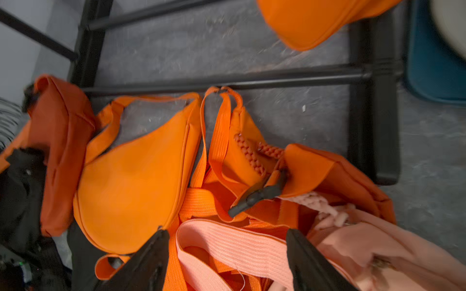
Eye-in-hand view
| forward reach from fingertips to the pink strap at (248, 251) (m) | 0.048 |
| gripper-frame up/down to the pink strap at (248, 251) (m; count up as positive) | -0.088 |
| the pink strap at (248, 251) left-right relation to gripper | right |
